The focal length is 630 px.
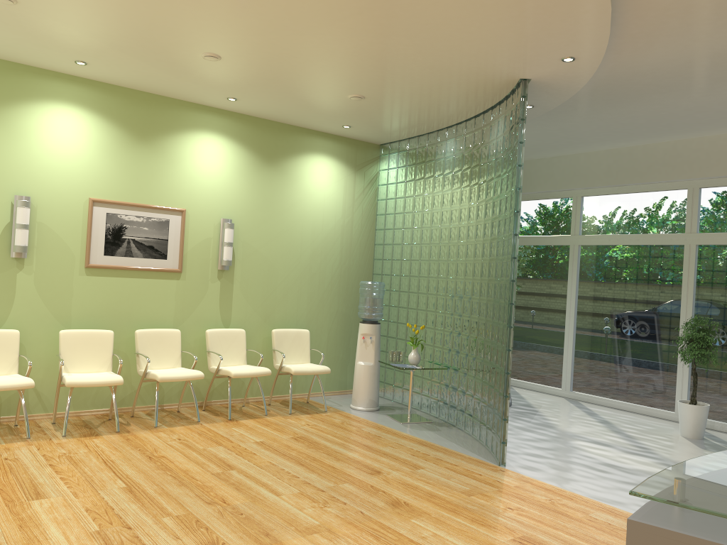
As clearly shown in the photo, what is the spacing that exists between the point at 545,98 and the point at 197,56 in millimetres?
3209

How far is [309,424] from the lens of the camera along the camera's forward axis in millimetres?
6497

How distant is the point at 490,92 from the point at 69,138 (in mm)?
4083

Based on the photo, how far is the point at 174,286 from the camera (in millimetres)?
6834

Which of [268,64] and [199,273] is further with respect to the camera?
[199,273]

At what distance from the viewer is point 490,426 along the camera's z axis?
5883 millimetres

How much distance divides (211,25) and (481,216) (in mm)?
3221

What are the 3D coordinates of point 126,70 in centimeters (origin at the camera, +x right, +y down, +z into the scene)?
(-221, -189, 589)

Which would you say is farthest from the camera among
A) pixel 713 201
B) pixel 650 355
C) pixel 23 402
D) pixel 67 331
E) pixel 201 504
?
pixel 650 355

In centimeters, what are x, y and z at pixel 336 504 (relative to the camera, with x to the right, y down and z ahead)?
(-19, 158, 429)

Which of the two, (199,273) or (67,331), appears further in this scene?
(199,273)

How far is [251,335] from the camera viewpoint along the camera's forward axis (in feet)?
24.3

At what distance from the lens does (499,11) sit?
413 centimetres

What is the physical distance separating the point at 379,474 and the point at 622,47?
3900mm

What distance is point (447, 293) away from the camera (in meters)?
7.10

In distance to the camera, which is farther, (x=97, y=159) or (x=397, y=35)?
(x=97, y=159)

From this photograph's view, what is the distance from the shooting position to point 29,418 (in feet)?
19.7

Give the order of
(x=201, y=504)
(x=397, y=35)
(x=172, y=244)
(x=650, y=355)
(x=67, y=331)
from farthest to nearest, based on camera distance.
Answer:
(x=650, y=355) > (x=172, y=244) > (x=67, y=331) > (x=397, y=35) > (x=201, y=504)

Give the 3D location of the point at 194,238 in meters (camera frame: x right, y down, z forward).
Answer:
(-1.87, -0.38, 6.95)

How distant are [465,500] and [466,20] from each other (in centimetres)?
337

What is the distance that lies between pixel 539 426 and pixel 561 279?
2.89 meters

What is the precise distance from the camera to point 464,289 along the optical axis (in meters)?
6.76

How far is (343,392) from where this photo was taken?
825 cm
